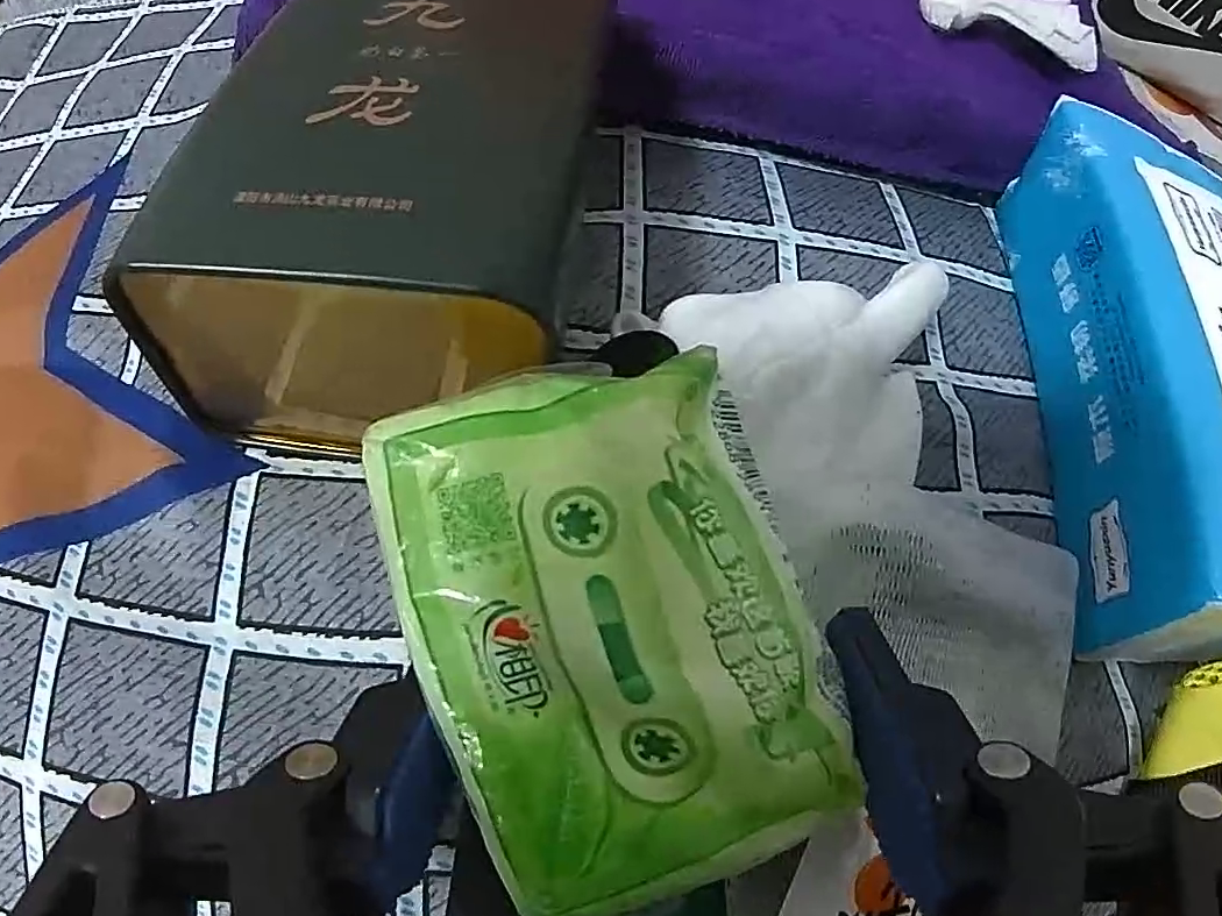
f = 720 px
the green tissue pack at (611, 637) real width	2.0 inches
camera-to-green tissue pack at (611, 637) distance	3.4 inches
